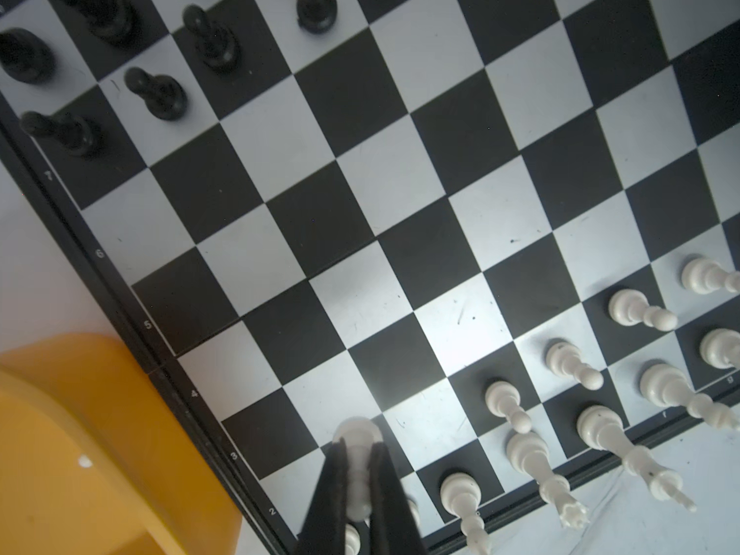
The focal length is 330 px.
distance the surface at (372, 366) to the surface at (571, 111) - 5.4 inches
distance from the surface at (264, 425) to the white pawn at (357, 431) - 3.3 inches
nearer of the surface at (304, 440) and the white pawn at (357, 431) - the white pawn at (357, 431)
closest to lens, the surface at (348, 214) or the surface at (54, 425) - the surface at (348, 214)
